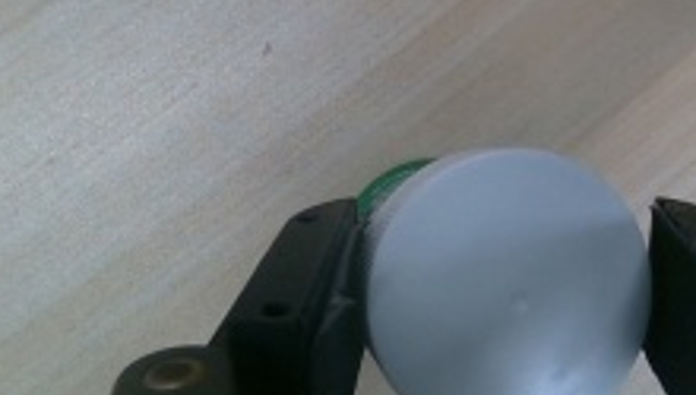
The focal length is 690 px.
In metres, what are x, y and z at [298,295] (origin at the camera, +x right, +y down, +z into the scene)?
(-0.005, 0.011, 0.077)

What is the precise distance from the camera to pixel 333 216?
3.81 inches

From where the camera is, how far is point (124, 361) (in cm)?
13.8

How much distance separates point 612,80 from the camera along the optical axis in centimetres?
14.7

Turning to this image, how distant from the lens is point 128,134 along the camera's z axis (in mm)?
136

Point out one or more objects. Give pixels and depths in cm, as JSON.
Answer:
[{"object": "small grey-capped jar", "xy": [504, 295], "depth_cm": 8.2}]

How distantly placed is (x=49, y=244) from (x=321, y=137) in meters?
0.054

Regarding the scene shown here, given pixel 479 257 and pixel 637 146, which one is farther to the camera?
pixel 637 146

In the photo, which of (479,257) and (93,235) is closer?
(479,257)

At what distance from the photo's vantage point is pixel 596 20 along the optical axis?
146 mm

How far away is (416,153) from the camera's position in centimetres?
14.2

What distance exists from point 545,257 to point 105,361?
0.302 feet

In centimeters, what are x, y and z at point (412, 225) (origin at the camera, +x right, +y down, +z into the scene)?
(0.8, 0.3, 8.4)

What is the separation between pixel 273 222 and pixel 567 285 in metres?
0.071

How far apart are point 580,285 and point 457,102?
0.224 ft

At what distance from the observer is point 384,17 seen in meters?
0.141

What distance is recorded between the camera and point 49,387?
0.448ft
